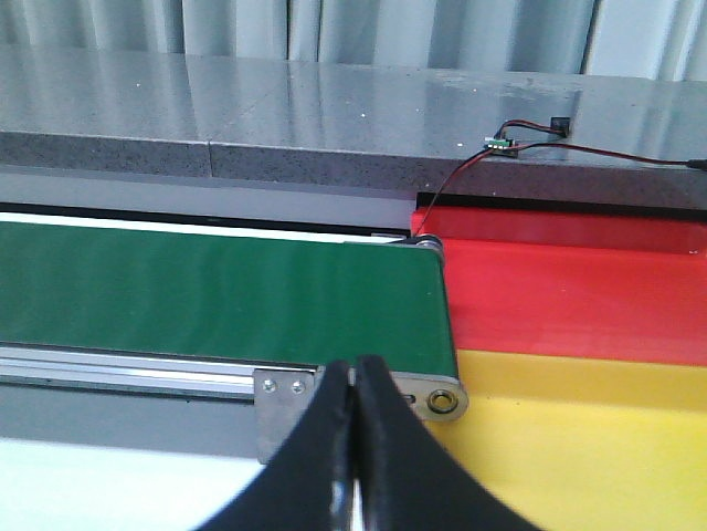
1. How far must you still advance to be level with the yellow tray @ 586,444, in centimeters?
around 17.8 centimeters
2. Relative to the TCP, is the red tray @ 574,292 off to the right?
yes
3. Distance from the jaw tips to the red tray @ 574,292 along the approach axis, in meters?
around 0.360 meters
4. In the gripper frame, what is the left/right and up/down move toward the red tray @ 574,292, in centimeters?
right by 20.1 centimeters and down by 13.9 centimeters
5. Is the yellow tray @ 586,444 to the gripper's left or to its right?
right
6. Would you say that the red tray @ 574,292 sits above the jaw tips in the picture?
yes
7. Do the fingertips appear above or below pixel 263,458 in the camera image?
above
